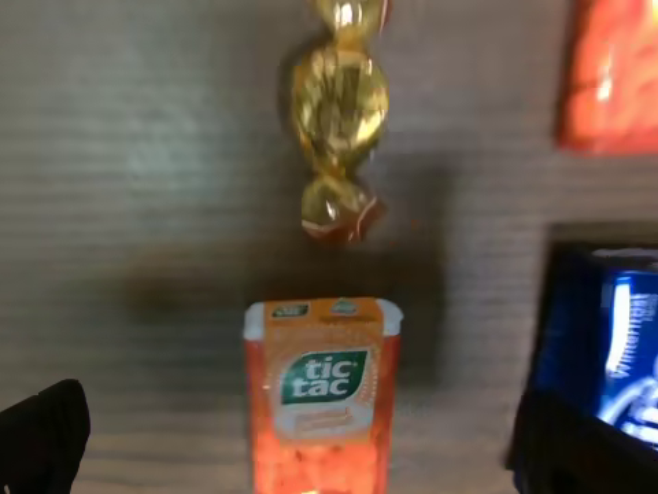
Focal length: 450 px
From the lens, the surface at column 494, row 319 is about 12.8 cm away.
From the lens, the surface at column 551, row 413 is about 8.4 cm away.
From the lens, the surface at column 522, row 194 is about 11.8 cm away.
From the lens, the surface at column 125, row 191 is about 10.3 cm away.
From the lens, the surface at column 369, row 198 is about 10.6 cm away.
